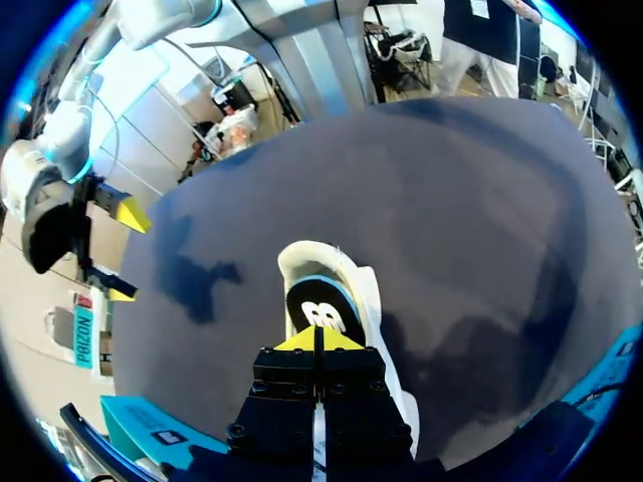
**Report the depth value at the point at (340, 392). Give it in centimeters.**
roughly 6.4 cm

**Say whether the point at (204, 349) is located less than 12 cm from the camera that shot this.**
no

**Depth check: is the point at (220, 200) in front of the point at (175, 95) from the camera's point of view?**
yes

**Depth difference? the point at (355, 161) vs. the point at (292, 301). Give it in centimeters.**
roughly 17.2 cm

